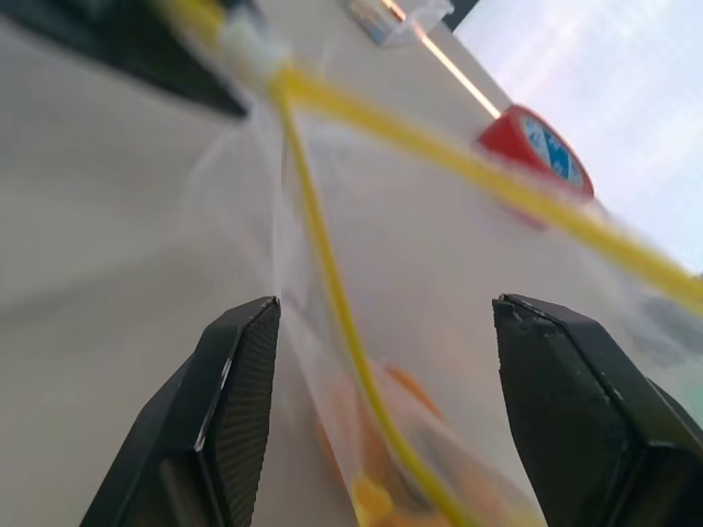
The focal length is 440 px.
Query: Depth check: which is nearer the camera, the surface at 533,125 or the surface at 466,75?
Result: the surface at 533,125
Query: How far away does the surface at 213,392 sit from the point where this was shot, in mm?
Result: ~64 mm
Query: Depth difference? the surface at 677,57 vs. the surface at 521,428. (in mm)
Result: ~508 mm
